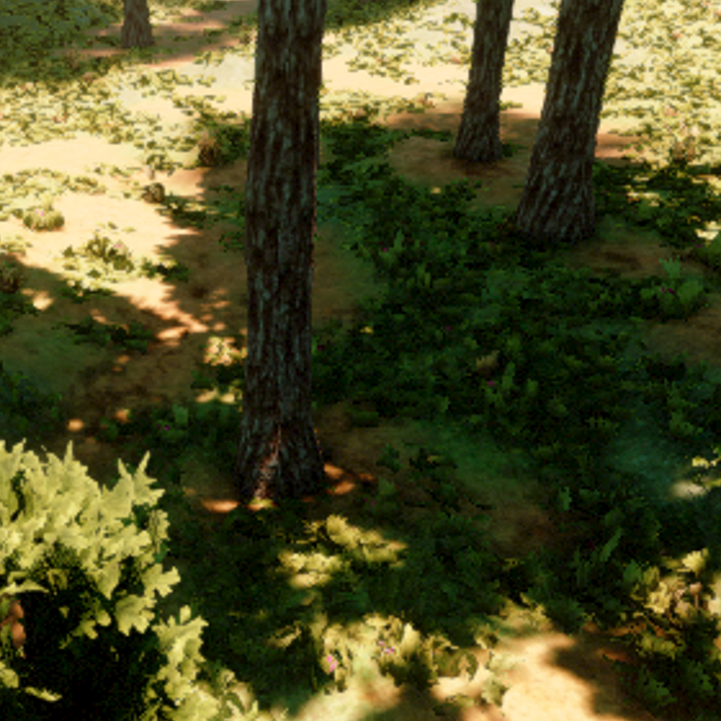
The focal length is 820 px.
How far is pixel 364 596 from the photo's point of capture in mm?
6480

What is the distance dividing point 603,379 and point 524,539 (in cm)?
239

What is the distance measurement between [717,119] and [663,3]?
10.5 meters

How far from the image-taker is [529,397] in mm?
8851

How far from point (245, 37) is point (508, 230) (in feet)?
57.5

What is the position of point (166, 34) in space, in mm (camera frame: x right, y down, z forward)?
(-6988, -11594, 28353)

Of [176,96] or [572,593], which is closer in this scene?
[572,593]

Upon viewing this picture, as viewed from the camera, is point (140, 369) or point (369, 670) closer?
point (369, 670)

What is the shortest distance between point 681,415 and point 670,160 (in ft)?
36.8

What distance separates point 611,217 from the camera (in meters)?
13.0

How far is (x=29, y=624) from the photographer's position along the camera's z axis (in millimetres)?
2504

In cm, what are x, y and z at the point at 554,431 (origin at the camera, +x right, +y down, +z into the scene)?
(184, 69, 853)

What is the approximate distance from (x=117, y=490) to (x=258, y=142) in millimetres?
4680

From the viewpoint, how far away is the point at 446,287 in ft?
37.2

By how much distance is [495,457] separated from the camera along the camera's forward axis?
8.39m

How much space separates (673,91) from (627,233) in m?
10.3

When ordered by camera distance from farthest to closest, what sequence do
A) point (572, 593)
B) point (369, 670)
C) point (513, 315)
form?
point (513, 315), point (572, 593), point (369, 670)

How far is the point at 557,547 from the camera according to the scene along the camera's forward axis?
23.9 ft

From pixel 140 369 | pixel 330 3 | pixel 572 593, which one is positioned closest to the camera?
pixel 572 593

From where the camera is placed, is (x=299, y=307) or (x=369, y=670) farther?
(x=299, y=307)

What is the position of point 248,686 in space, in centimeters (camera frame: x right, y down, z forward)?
(-82, 230, 581)

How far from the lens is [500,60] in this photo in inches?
606

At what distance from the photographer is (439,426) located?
346 inches
